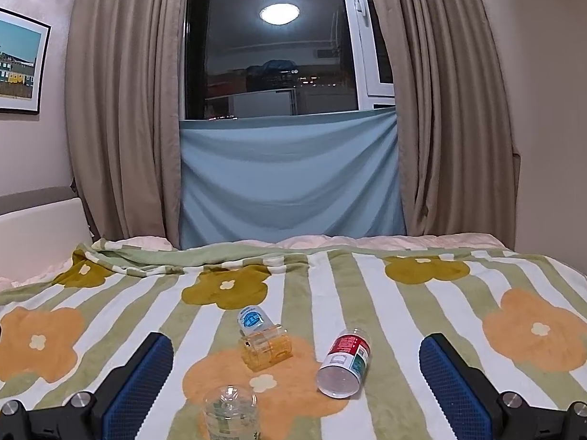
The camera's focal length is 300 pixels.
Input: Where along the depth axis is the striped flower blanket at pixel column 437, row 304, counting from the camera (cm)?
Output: 59.1cm
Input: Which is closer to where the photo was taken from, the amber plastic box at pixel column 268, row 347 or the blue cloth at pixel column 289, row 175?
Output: The amber plastic box
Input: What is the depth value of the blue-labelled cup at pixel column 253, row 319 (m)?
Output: 0.548m
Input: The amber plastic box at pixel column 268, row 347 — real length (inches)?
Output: 3.6in
